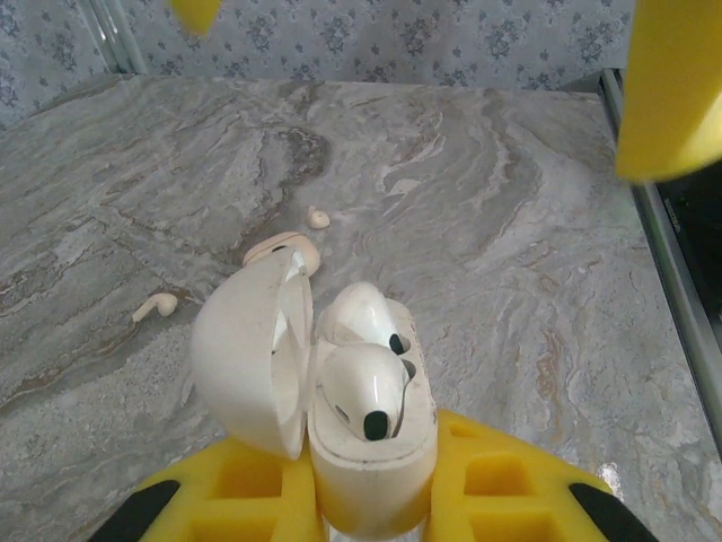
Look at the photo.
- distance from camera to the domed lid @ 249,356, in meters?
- 0.058 m
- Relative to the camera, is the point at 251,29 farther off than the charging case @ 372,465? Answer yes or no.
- Yes
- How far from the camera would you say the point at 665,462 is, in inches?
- 9.0 in
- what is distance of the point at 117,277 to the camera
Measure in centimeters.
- 34.7 cm
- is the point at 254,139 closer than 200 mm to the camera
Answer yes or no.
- No
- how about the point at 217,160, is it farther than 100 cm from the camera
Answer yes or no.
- No
